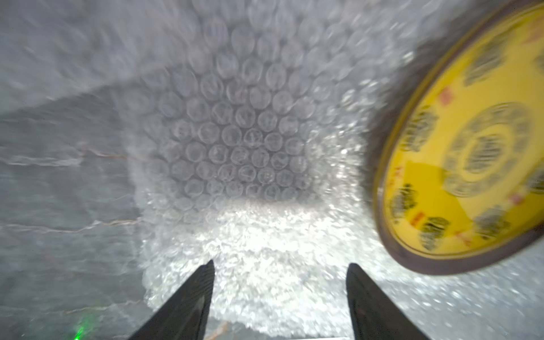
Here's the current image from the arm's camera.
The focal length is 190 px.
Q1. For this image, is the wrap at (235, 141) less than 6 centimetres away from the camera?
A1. No.

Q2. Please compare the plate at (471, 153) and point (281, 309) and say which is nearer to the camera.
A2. The nearer one is the plate at (471, 153).

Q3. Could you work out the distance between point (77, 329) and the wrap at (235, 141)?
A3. Roughly 18.3 centimetres in a straight line.

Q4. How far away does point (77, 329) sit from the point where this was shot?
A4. Somewhere near 14.1 centimetres.

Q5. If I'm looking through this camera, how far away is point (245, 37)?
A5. Looks like 8.2 centimetres.

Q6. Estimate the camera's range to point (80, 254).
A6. Close to 11.6 centimetres.

